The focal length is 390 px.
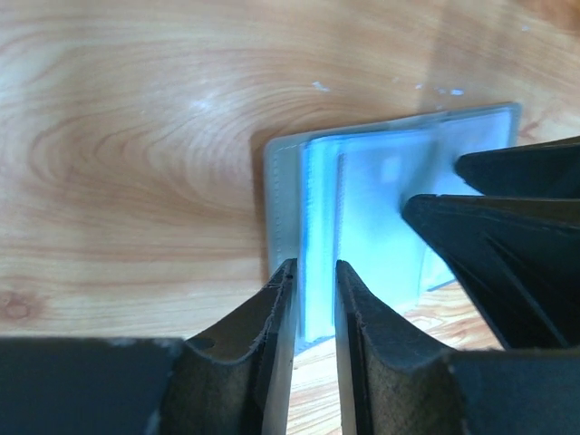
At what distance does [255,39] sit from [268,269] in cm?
8.8

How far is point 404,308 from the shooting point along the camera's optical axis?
21.1 centimetres

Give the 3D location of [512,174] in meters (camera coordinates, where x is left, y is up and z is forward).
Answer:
(-0.104, 0.020, 0.175)

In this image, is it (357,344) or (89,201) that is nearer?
(357,344)

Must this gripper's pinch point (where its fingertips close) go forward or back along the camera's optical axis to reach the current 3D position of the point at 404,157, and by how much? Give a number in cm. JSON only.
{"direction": "forward", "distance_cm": 2.3}

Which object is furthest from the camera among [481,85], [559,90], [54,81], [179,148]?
[559,90]

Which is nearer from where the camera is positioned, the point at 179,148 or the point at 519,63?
the point at 179,148

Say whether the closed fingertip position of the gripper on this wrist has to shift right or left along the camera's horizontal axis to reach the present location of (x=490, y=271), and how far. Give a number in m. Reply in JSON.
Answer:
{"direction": "right", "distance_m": 0.068}

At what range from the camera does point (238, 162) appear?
0.473 ft

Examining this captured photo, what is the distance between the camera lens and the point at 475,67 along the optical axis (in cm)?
18.5

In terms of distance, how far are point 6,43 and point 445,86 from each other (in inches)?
6.47

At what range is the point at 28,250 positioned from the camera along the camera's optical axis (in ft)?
0.40

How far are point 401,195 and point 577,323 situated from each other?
8.5 cm

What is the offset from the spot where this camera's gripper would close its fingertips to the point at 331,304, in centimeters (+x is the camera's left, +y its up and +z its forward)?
(-1.0, -2.2, 3.4)

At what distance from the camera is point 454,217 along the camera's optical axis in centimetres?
14.9

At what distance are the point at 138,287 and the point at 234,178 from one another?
0.169 feet

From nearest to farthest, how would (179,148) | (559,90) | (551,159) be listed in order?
(179,148)
(551,159)
(559,90)

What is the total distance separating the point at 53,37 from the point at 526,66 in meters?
0.22

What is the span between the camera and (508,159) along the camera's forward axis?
172mm

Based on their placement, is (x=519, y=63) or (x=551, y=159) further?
(x=519, y=63)

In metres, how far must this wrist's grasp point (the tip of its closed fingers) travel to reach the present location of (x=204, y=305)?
0.05

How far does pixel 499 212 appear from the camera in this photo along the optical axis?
131mm

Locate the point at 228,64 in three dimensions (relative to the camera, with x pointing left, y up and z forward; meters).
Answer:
(0.020, 0.050, 0.130)

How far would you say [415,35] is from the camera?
0.16 metres

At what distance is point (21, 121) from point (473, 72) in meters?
0.18

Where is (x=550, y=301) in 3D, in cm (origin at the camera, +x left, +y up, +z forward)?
(-9.0, -2.9, 12.7)

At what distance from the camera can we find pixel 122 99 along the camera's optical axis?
12.0cm
